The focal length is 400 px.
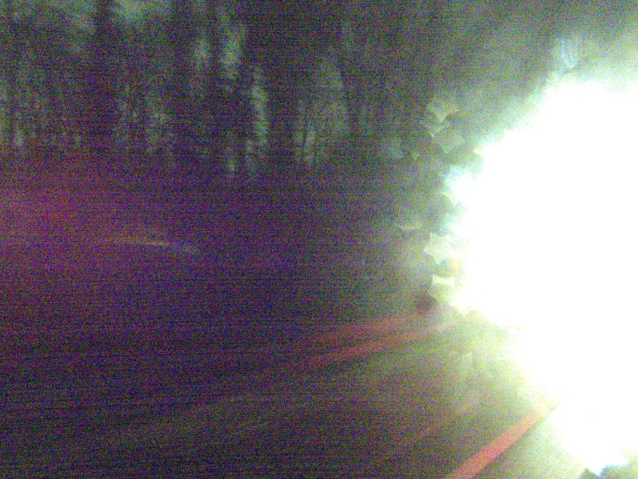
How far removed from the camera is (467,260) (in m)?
13.6

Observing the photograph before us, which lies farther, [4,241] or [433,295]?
[433,295]

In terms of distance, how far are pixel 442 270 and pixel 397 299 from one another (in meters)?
3.02

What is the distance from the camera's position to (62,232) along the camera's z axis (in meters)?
4.74

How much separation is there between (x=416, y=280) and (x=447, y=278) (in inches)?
93.4

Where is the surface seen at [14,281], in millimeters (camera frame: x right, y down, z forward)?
(-3793, 500, 4879)

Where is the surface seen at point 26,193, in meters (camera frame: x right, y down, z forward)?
(-3.60, -0.55, 4.81)

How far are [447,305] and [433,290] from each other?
0.50 m

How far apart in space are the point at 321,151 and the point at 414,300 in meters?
4.80

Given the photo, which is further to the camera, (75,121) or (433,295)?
(433,295)

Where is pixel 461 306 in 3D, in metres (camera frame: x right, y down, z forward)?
(3.60, 1.62, 10.03)

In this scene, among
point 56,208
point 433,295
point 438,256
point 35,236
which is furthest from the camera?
point 438,256

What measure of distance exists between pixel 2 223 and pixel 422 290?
27.7 feet

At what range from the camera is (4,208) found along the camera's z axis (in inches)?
183

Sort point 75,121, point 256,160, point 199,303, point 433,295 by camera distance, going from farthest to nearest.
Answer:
point 256,160 > point 199,303 > point 433,295 > point 75,121

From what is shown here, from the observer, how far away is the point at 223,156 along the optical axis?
18708 mm

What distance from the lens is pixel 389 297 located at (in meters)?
10.3

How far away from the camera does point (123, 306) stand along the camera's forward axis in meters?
8.73

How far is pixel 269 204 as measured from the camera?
7.34 metres

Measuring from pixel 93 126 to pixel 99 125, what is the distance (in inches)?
9.8

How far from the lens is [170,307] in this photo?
10703mm

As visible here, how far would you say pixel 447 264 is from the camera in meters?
11.9
